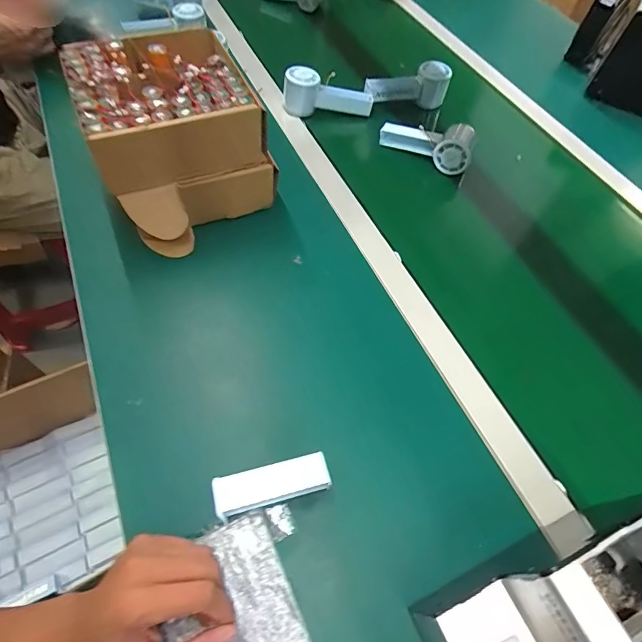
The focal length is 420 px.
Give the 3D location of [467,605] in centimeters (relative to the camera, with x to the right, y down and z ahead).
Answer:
(10.1, 19.6, 28.7)

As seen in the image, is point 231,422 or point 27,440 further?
point 27,440

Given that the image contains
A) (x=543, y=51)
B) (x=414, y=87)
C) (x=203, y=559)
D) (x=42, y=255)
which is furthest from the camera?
(x=543, y=51)

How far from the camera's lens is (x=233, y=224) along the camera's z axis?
1.878 ft

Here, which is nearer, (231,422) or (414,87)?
(231,422)

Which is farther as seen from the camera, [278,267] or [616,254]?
[616,254]

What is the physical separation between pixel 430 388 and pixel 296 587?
0.254 meters

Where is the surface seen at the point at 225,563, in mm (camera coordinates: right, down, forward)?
(-82, 207, 356)

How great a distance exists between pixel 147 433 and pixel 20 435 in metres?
0.608

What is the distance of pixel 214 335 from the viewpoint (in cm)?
50.6

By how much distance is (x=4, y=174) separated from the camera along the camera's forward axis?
2.722ft

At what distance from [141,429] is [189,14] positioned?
75.8cm

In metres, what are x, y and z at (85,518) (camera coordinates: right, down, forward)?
(-0.452, 0.379, 0.800)

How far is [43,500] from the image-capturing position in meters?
0.811

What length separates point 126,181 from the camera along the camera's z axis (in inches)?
18.37

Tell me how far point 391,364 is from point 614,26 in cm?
89.0

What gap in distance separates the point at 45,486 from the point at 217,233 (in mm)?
652

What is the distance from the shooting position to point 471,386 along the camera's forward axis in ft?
1.602

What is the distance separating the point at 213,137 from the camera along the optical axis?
0.469 meters

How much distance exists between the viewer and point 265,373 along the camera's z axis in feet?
1.672

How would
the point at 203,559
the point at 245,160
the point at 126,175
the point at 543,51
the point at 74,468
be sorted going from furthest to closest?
the point at 543,51 > the point at 74,468 > the point at 245,160 > the point at 126,175 > the point at 203,559

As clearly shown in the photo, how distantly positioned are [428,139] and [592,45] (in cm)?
50.2

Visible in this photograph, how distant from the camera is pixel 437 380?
1.631ft
